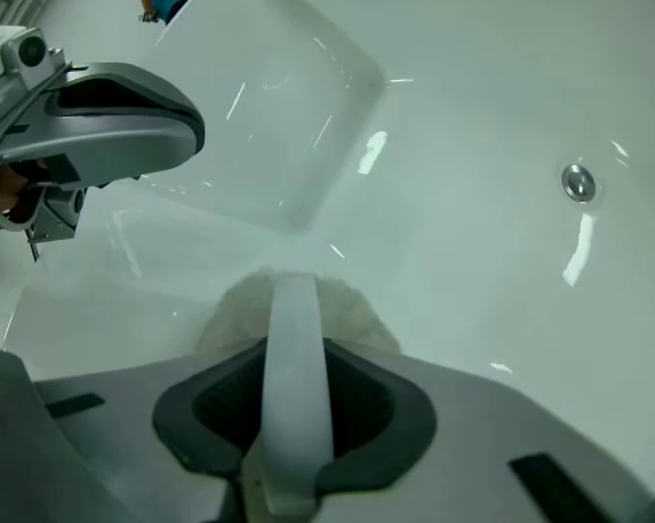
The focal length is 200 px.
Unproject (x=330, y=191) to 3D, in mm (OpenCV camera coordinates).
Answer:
(8, -153, 433)

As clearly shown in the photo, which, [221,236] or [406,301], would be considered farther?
[221,236]

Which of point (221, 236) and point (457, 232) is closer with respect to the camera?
point (457, 232)

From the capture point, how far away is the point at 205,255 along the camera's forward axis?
413mm

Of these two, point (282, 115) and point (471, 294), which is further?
point (282, 115)

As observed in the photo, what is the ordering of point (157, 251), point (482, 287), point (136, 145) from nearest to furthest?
point (136, 145)
point (482, 287)
point (157, 251)

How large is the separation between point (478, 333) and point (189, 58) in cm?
73.7

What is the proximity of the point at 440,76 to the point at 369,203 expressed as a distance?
314 millimetres

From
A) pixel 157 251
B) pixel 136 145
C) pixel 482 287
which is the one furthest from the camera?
pixel 157 251

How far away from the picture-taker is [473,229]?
0.943ft

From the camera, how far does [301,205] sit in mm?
455

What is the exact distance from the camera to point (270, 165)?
1.387 ft

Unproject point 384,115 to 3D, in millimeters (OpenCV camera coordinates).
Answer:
(132, -311, 376)

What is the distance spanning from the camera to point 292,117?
0.39m

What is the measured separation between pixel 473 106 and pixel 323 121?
1.057 feet

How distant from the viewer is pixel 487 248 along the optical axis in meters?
0.28

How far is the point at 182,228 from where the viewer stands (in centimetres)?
38.6

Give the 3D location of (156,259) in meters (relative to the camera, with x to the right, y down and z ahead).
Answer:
(-0.379, 0.005, 0.369)

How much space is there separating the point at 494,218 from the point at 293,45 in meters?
0.54

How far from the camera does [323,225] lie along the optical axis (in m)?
0.43

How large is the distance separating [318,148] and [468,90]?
1.127 feet

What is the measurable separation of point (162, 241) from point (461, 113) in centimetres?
67.1

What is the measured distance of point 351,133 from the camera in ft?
1.34
